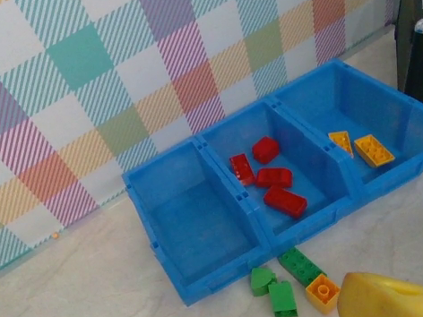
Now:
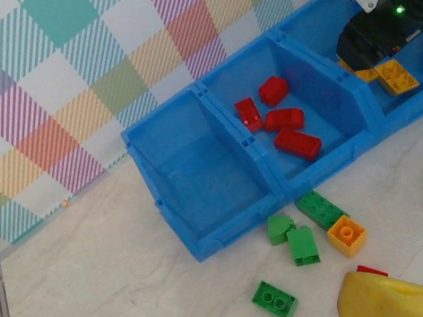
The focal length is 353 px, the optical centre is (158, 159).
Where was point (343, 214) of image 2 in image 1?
[321, 273]
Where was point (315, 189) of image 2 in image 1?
[296, 246]
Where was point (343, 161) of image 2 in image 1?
[324, 223]
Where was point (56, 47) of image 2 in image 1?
[71, 90]
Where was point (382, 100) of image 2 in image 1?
[362, 170]
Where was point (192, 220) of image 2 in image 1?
[179, 265]
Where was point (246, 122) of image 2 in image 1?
[238, 176]
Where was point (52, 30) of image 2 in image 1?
[70, 75]
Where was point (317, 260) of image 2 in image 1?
[295, 314]
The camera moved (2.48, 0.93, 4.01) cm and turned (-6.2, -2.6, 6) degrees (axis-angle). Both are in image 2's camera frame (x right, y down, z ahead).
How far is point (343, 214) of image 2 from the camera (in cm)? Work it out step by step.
Match in image 1: (321, 273)
Lens distortion: small
With the camera's turn undone = (321, 273) rotated by (6.2, 2.6, -6) degrees = (345, 216)
Disparity in x = 345 - 343 = 2 px, too small to triangulate
Depth by eye ≈ 46.0 cm
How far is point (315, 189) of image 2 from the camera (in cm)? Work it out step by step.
Match in image 1: (296, 246)
Lens distortion: small
With the camera's turn undone = (296, 246) rotated by (6.2, 2.6, -6) degrees = (318, 192)
Disparity in x = 318 - 315 = 3 px, too small to triangulate
Depth by eye ≈ 51.9 cm
